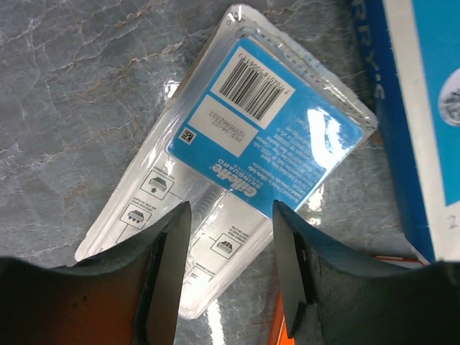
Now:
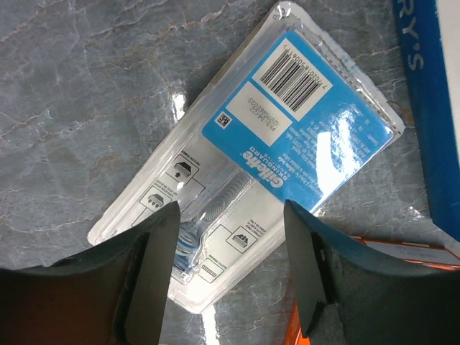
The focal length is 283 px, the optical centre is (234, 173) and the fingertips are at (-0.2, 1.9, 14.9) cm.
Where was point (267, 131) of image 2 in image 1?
[233, 142]
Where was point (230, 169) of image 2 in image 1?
[202, 183]
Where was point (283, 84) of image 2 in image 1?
[243, 94]
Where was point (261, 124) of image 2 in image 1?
[226, 136]
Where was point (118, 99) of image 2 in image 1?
[86, 131]
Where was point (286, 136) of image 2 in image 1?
[254, 146]
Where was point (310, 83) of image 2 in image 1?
[271, 90]
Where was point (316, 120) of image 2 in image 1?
[282, 126]
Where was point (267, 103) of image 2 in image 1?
[230, 114]
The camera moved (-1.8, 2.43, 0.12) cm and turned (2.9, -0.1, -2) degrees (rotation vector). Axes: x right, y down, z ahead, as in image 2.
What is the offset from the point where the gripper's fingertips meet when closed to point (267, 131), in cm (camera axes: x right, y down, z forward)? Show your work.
Match in image 1: (233, 142)
Lens distortion: small
With the camera's turn undone = (233, 142) rotated by (-2.9, 0.1, 2) degrees = (234, 156)
Shift in x = 234 - 267 = -33 px
Pixels from centre = 234 - 234 = 0 px
Depth = (focal length * move right - pixels from centre * move ahead) / shift = (283 * (-1.8) - 0 * 0.12) / (-33) = (-509.4 - 0) / (-33) = -509.4 / (-33) = 15.4 cm
Right of the camera = (x - centre x) * depth / focal length = (267 - 234) * 15.4 / 283 = 1.8 cm
Down from the camera = (y - centre y) * depth / focal length = (131 - 173) * 15.4 / 283 = -2.3 cm
From the fingertips = (right, down, depth) - fingertips = (1.8, -2.3, 15.4) - (-0.2, 1.9, 14.9) = (2.0, -4.2, 0.5) cm
Would closing now pinch that exact spot? no
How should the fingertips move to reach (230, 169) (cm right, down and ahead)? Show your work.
Match in image 1: (202, 183)
Lens distortion: small
With the camera's turn undone = (202, 183) rotated by (-2.9, 0.1, 2) degrees = (202, 196)
Shift in x = 202 - 230 = -28 px
Pixels from centre = 202 - 234 = -32 px
Depth = (focal length * move right - pixels from centre * move ahead) / shift = (283 * (-1.8) - (-32) * 0.12) / (-28) = (-509.4 - (-3.84)) / (-28) = -505.56 / (-28) = 18.1 cm
Right of the camera = (x - centre x) * depth / focal length = (230 - 234) * 18.1 / 283 = -0.3 cm
Down from the camera = (y - centre y) * depth / focal length = (169 - 173) * 18.1 / 283 = -0.3 cm
From the fingertips = (right, down, depth) - fingertips = (-0.3, -0.3, 18.1) - (-0.2, 1.9, 14.9) = (-0.1, -2.2, 3.2) cm
Would closing now pinch that exact spot? no
